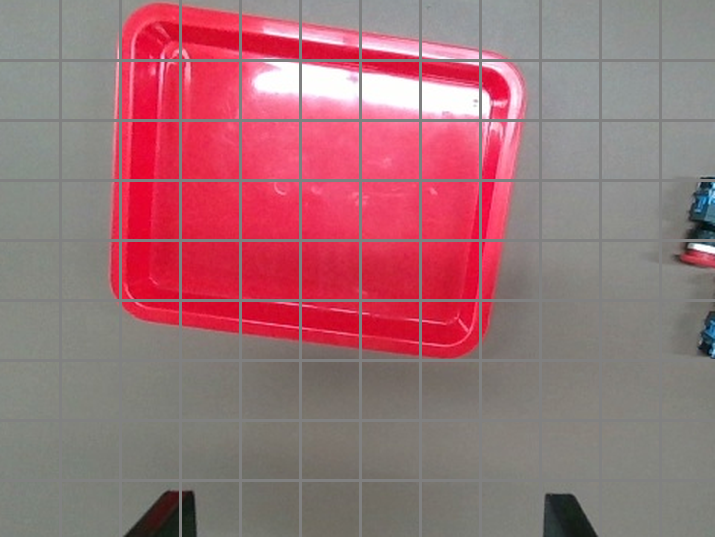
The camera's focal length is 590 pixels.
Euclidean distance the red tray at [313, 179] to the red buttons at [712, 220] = 353 millimetres
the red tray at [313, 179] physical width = 334 millimetres
